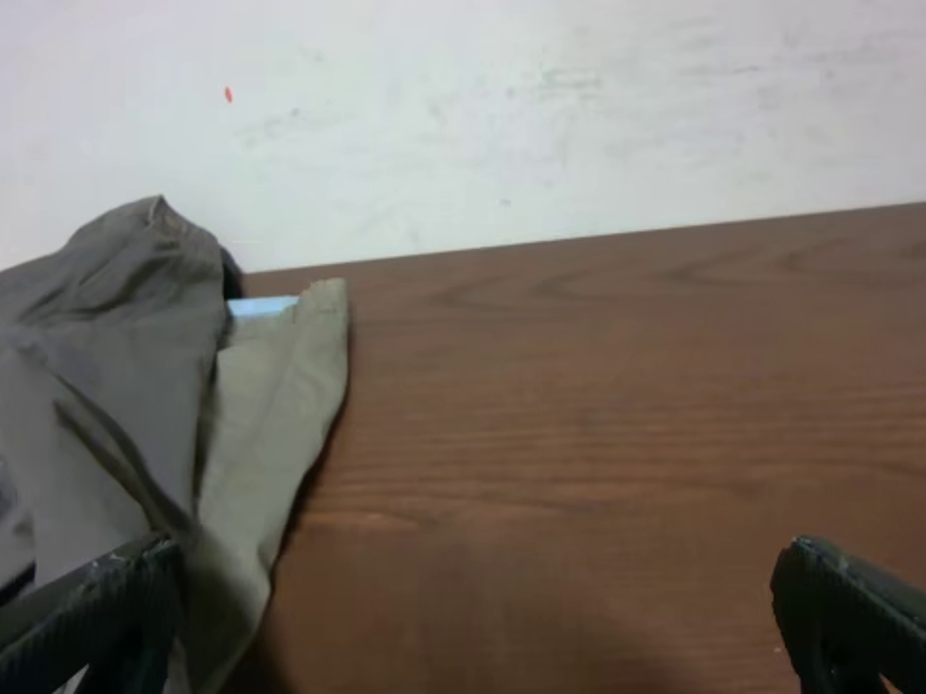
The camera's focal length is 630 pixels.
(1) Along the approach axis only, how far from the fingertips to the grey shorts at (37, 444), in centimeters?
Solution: About 12.3 cm.
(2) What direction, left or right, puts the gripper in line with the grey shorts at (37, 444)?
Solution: Left!
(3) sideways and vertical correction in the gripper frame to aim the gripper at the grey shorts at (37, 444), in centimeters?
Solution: Left: 16.8 cm / down: 6.4 cm.
